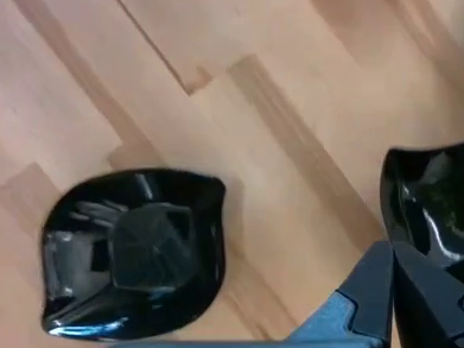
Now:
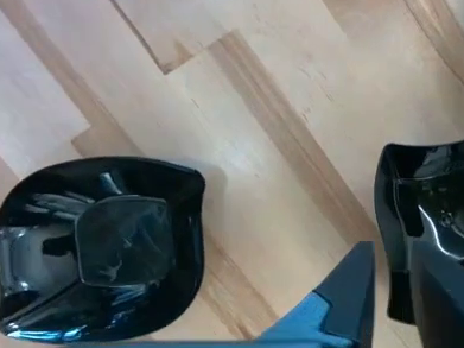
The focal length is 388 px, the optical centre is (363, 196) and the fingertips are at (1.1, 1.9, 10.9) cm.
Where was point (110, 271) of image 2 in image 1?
[141, 275]
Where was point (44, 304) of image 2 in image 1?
[83, 305]
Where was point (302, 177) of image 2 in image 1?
[313, 183]
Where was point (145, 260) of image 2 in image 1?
[172, 265]
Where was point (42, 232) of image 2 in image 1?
[84, 237]
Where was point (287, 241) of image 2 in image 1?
[300, 244]
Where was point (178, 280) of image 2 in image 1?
[201, 283]
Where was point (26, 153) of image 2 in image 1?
[66, 169]
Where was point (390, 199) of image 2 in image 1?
[395, 202]
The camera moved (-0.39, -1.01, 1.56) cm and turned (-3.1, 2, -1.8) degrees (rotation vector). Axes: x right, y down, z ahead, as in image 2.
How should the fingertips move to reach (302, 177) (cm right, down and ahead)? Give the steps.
Same point in image 1: (313, 183)
Lens distortion: small
Without the rotation = (313, 183) rotated by (3.1, -2, 1.8) degrees = (300, 160)
Parallax in y = 160 - 177 = -17 px
Pixels from centre = 160 - 196 = -36 px
Depth = (focal length * move down - pixels from centre * move ahead) / parallax = (388 * (-1.01) - (-36) * 1.56) / (-17) = (-391.88 - (-56.16)) / (-17) = -335.72 / (-17) = 19.7 cm
Right of the camera = (x - centre x) * depth / focal length = (302 - 363) * 19.7 / 388 = -3.1 cm
Down from the camera = (y - centre y) * depth / focal length = (177 - 196) * 19.7 / 388 = -1.0 cm
From the fingertips = (right, down, depth) - fingertips = (-3.1, -1.0, 19.7) - (1.1, 1.9, 10.9) = (-4.2, -2.9, 8.8) cm
Would the fingertips close on that exact spot? no
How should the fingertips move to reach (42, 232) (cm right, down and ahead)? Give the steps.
Same point in image 1: (84, 237)
Lens distortion: small
Without the rotation = (84, 237) rotated by (3.1, -2, 1.8) degrees = (63, 207)
Parallax in y = 207 - 232 = -25 px
Pixels from centre = 207 - 196 = 11 px
Depth = (focal length * move down - pixels from centre * move ahead) / parallax = (388 * (-1.01) - 11 * 1.56) / (-25) = (-391.88 - 17.16) / (-25) = -409.04 / (-25) = 16.4 cm
Right of the camera: about -13.8 cm
Down from the camera: about 1.5 cm
From the fingertips = (right, down, depth) - fingertips = (-13.8, 1.5, 16.4) - (1.1, 1.9, 10.9) = (-14.9, -0.4, 5.5) cm
Would the fingertips close on that exact spot? no
